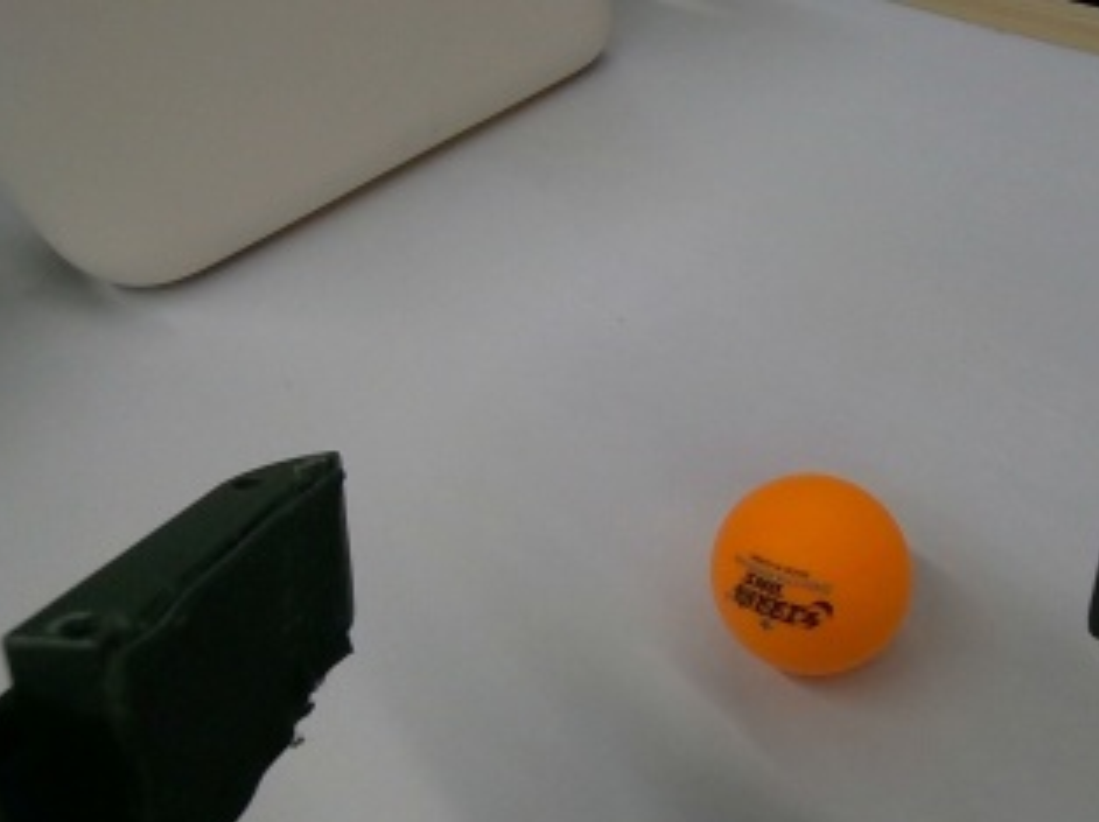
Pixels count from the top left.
A grasp on the orange ball at column 810, row 561 requires a jaw opening of about 3.8 cm.
From the viewpoint of this photo, the orange ball at column 810, row 561 is 14.0 cm away.
